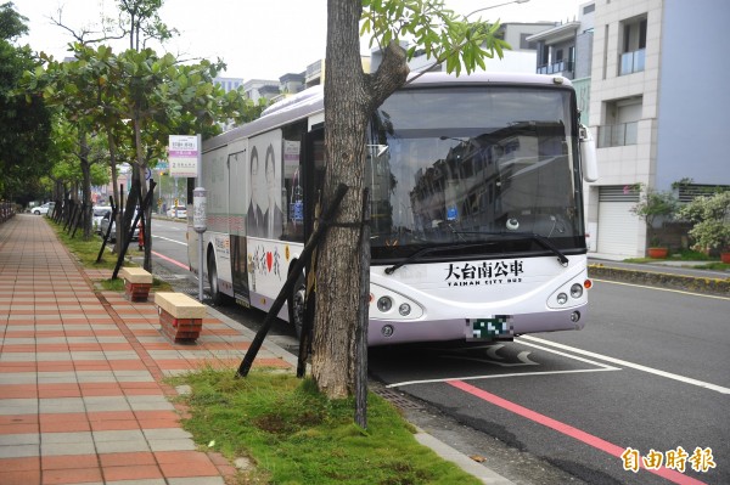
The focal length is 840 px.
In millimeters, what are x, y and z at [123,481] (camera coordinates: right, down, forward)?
(-1353, 1343, 4727)

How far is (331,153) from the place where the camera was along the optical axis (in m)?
6.38

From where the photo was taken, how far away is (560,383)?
8312mm

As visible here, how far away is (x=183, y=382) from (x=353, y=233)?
2282 mm

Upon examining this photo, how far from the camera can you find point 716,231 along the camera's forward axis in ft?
103

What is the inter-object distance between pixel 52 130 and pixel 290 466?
20.6 m

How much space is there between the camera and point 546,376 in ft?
28.4

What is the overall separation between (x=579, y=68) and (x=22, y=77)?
32698mm

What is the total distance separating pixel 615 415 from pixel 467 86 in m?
3.62

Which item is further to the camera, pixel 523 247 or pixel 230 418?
pixel 523 247

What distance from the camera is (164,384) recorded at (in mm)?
7379

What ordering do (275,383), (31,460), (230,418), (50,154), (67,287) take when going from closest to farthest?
(31,460), (230,418), (275,383), (67,287), (50,154)

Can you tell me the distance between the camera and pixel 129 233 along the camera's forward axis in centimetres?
1738

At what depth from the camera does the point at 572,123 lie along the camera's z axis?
8906 millimetres

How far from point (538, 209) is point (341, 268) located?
3164 mm

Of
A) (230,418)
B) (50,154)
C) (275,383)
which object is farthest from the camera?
(50,154)

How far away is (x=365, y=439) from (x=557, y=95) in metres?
4.81

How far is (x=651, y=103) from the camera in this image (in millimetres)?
36000

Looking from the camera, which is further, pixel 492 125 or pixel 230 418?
pixel 492 125

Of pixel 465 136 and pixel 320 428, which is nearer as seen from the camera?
pixel 320 428

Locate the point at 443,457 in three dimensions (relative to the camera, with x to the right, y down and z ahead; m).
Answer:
(0.51, 1.40, 5.48)

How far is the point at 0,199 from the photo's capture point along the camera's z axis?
5122cm

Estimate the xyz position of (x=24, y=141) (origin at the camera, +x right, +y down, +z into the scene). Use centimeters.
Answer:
(-888, -264, 2203)
